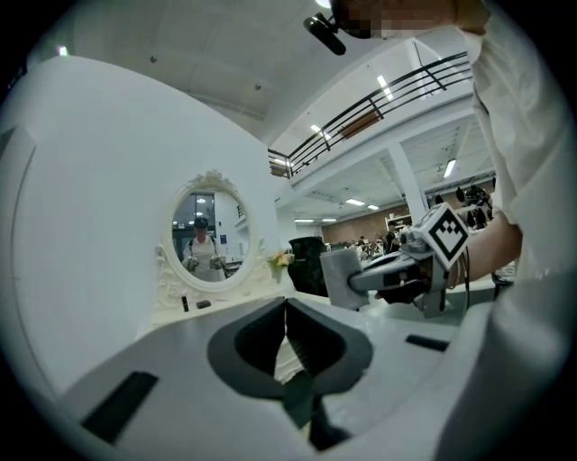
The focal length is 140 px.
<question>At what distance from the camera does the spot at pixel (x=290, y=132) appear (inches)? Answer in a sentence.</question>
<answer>The spot at pixel (x=290, y=132) has a depth from the camera of 162.4 in.</answer>
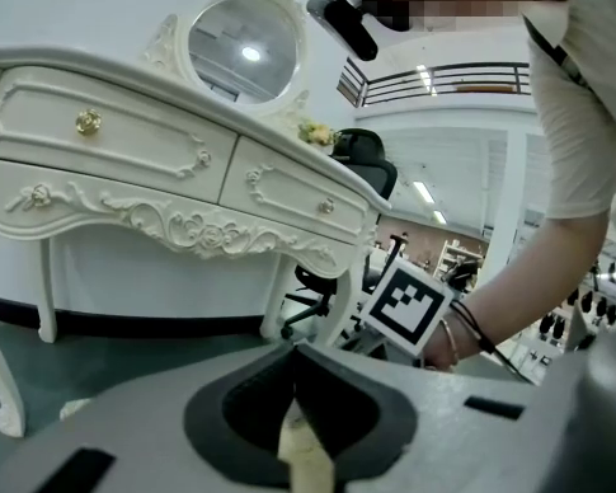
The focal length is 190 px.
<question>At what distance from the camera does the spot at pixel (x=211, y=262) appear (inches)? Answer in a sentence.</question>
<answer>The spot at pixel (x=211, y=262) has a depth from the camera of 27.3 in.</answer>
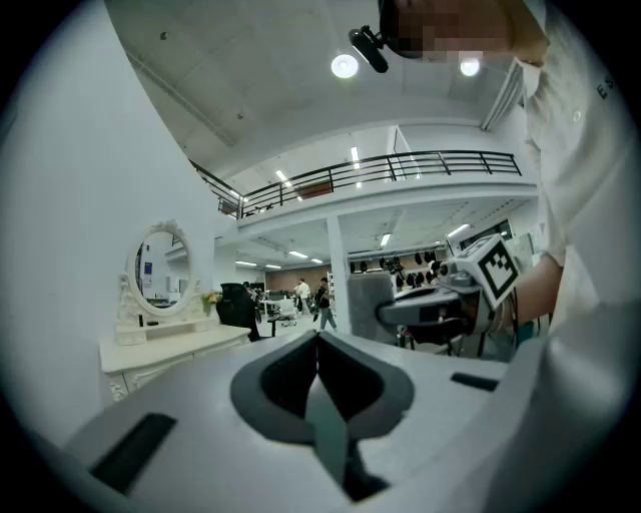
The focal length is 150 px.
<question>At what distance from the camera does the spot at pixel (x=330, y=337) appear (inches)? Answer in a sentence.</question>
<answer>The spot at pixel (x=330, y=337) has a depth from the camera of 3.7 in.</answer>
